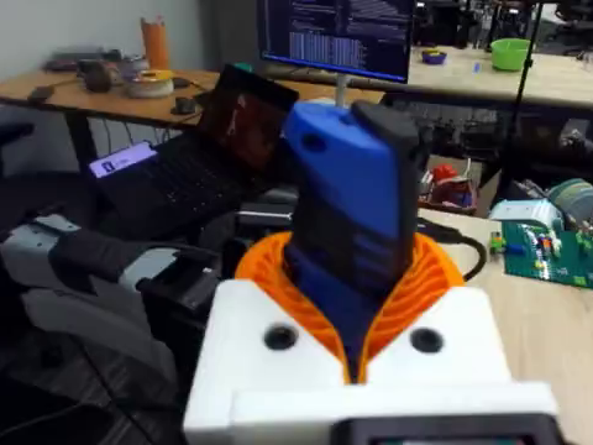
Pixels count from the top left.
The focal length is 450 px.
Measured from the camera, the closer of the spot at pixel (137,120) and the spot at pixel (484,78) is the spot at pixel (137,120).
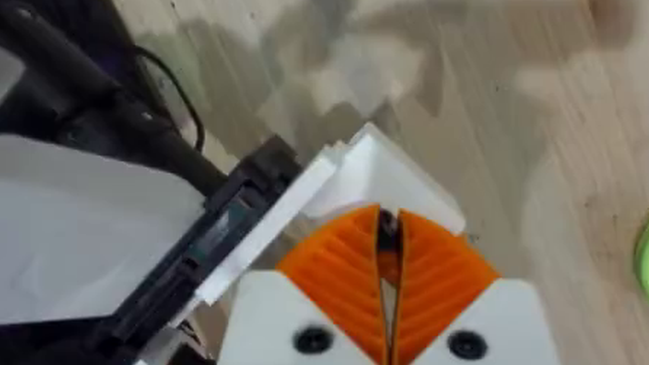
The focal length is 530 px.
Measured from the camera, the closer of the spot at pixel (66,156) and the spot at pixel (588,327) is the spot at pixel (66,156).
